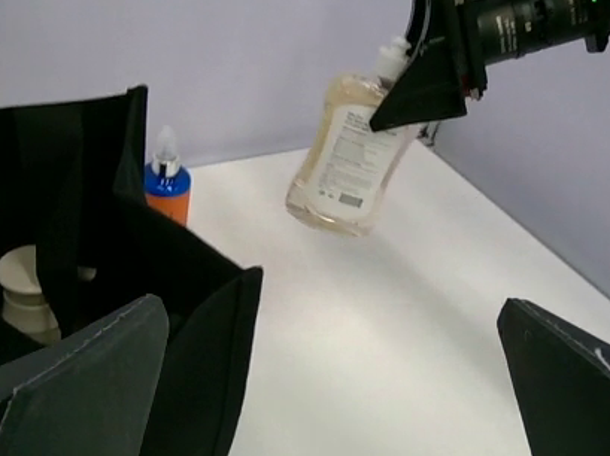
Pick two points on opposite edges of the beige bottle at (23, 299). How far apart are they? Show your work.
True size ≈ 6.6 cm
Opposite edges: (8, 250), (36, 340)
Apparent size = sqrt((36 - 8)^2 + (340 - 250)^2) = 94 px
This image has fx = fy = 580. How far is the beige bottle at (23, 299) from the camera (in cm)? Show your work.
Distance = focal length * true size / apparent size = 580 * 6.6 / 94 = 40.7 cm
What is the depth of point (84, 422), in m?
0.103
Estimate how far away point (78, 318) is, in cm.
41.5
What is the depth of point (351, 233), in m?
0.572
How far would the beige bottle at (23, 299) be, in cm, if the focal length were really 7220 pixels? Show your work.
Distance = focal length * true size / apparent size = 7220 * 6.6 / 94 = 506.9 cm
